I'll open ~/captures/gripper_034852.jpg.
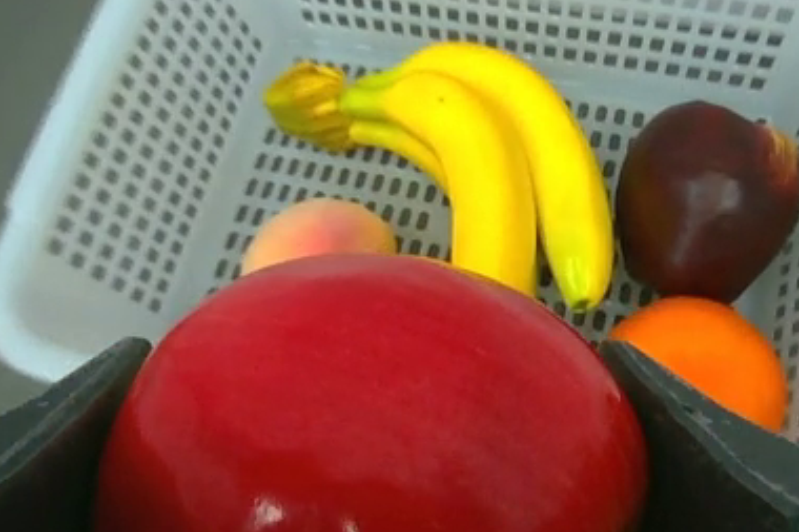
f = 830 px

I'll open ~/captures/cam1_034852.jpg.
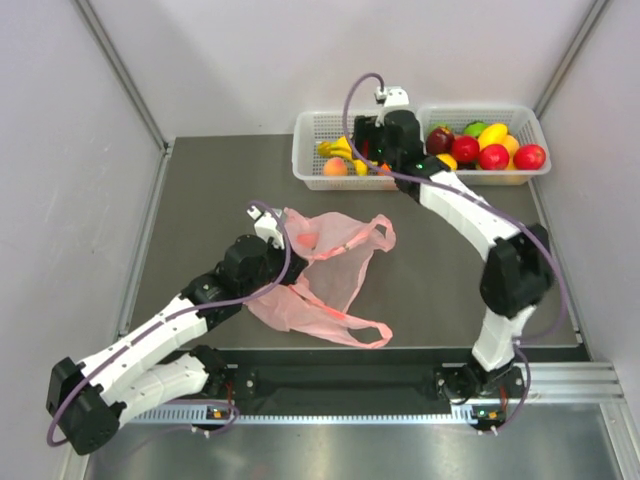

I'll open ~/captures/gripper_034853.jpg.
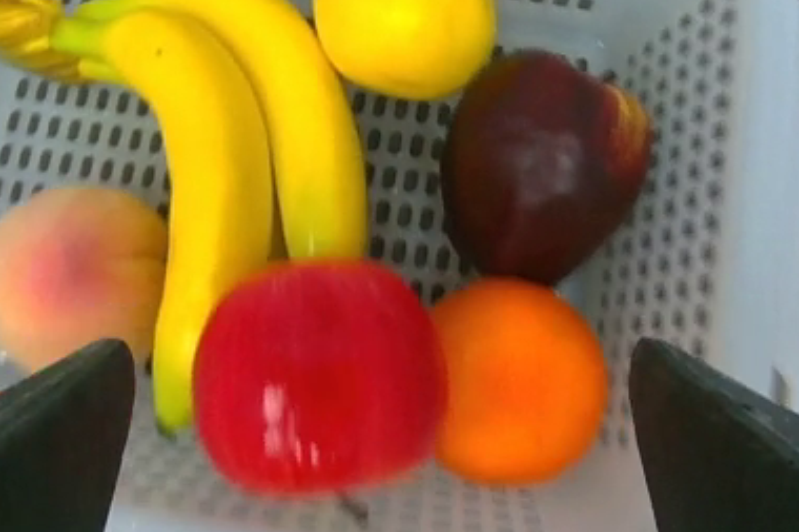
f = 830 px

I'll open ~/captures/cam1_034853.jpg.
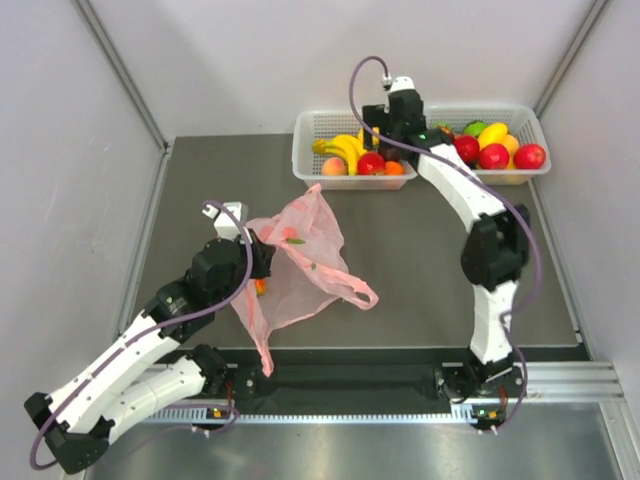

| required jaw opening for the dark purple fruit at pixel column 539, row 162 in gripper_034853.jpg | 7.3 cm. |
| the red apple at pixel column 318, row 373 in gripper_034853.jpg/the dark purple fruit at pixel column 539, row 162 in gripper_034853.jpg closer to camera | The red apple. |
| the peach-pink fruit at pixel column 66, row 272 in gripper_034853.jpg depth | 28.2 cm. |
